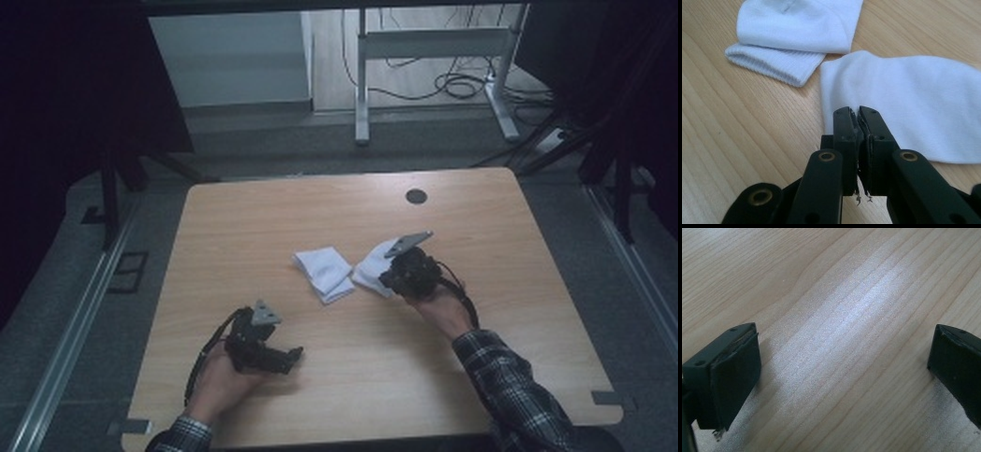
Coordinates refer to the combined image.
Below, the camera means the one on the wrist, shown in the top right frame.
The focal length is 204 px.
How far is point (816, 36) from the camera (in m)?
0.160
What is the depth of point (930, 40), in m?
0.181
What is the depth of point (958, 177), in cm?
13.5
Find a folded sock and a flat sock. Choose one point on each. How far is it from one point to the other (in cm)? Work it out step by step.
Folded sock: pixel (799, 28), depth ≈ 16.2 cm
Flat sock: pixel (930, 106), depth ≈ 13.0 cm
Offset across the image ≈ 11.0 cm
Depth offset = 16.2 - 13.0 = 3.2 cm
Straight-line distance = √(offset across the image² + depth offset²) = √(11.0² + 3.2²) = 11.5 cm
